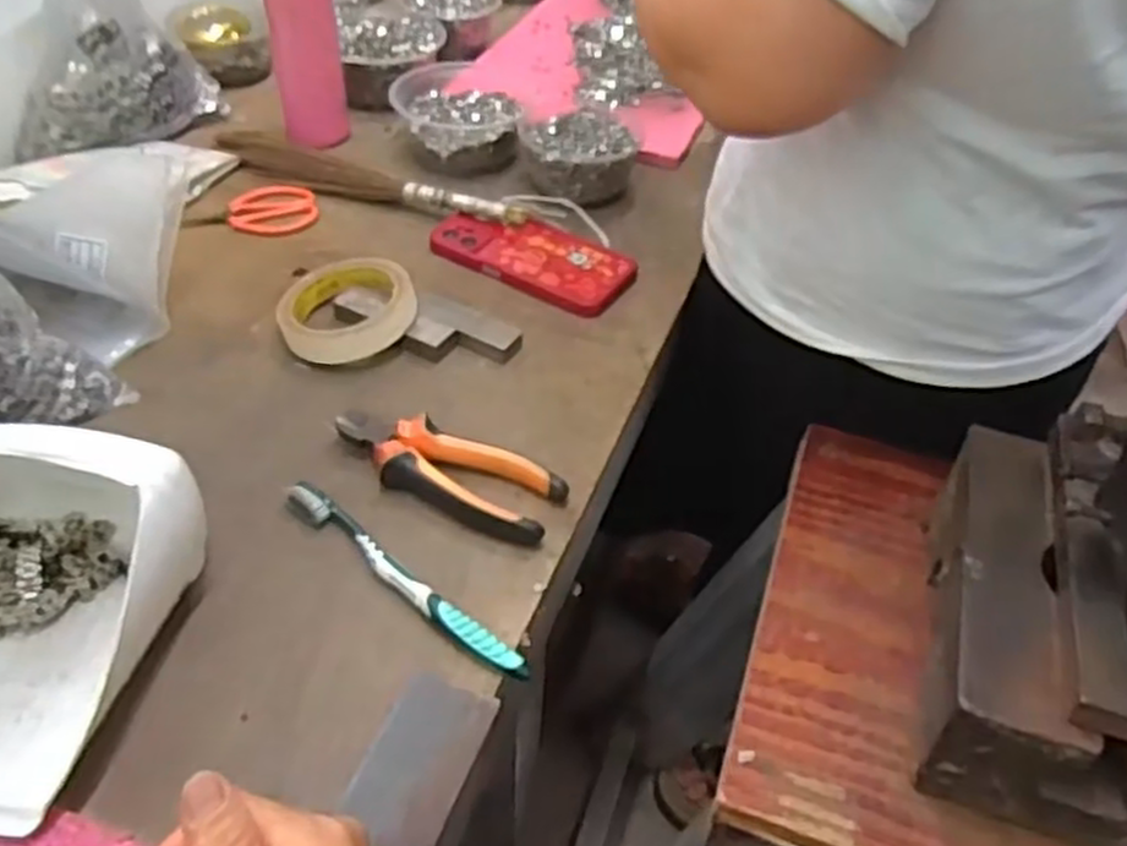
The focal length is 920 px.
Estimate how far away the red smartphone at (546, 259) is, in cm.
75.8
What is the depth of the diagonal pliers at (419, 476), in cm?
57.5
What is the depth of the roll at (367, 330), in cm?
67.8
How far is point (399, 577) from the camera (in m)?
0.510
